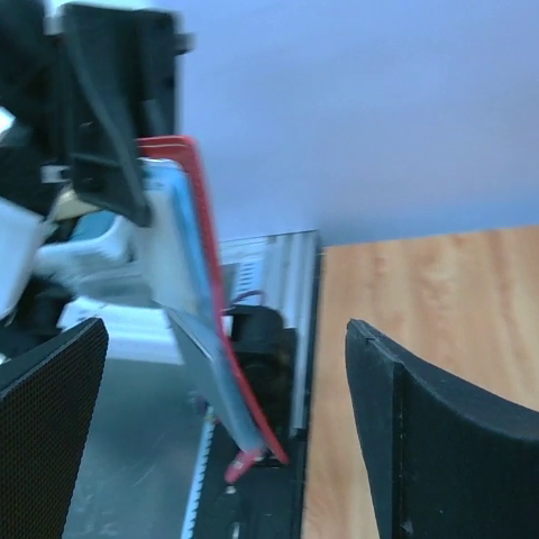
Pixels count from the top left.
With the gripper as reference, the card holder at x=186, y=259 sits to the left.
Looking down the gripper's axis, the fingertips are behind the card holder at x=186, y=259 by 1.8 inches.
